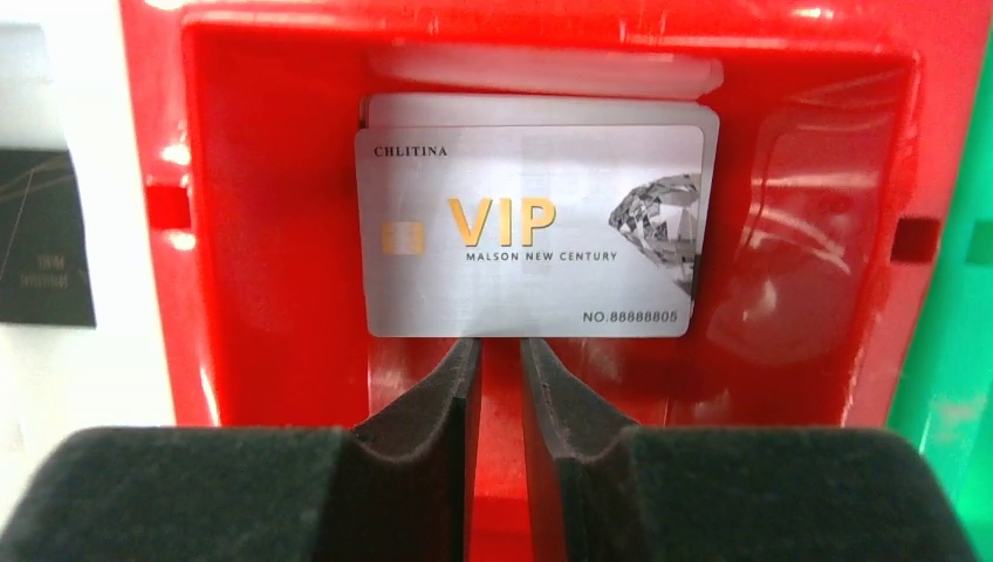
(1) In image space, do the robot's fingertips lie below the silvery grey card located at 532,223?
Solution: yes
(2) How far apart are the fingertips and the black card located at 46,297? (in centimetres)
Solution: 14.8 cm
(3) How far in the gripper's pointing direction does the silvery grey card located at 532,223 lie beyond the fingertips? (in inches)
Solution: 0.4 in
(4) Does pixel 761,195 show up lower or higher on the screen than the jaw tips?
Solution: higher
